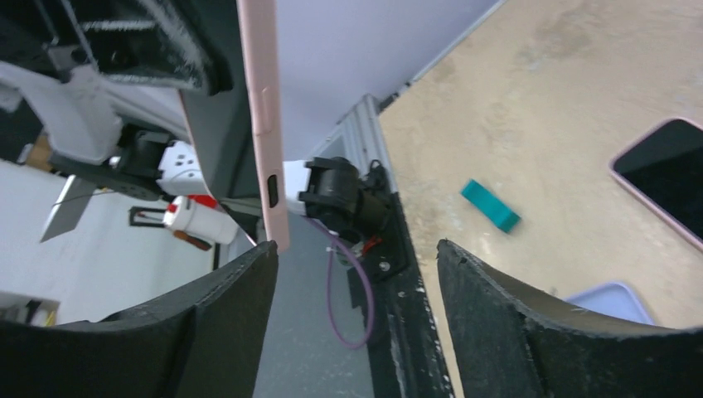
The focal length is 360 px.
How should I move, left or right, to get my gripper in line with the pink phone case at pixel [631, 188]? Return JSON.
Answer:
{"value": "right"}
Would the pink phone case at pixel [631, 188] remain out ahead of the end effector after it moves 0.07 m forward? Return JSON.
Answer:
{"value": true}
